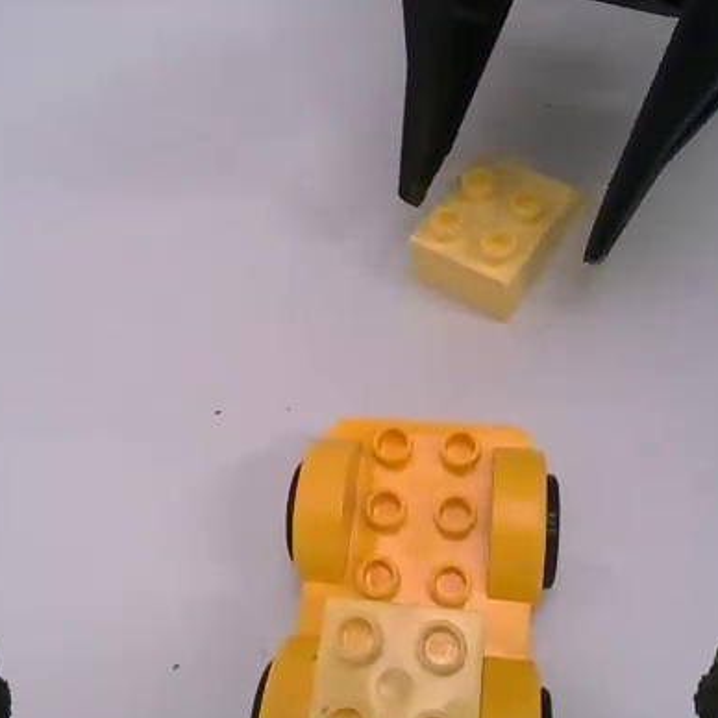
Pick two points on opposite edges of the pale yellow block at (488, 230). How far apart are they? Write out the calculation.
Physical size ≈ 4.1 cm
Edge pixels: (453, 295), (523, 169)
Size in pixels = √((523 - 453)² + (295 - 169)²) = 144 px
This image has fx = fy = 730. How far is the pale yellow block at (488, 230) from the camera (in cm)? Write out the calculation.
Distance from the camera = focal length · physical size / size in pixels = 730 · 4.1 / 144 = 20.8 cm
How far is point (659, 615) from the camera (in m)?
0.169
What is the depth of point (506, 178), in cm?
20.6
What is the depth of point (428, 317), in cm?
21.3
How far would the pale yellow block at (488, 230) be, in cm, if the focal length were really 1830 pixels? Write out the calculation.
Distance from the camera = focal length · physical size / size in pixels = 1830 · 4.1 / 144 = 52.1 cm
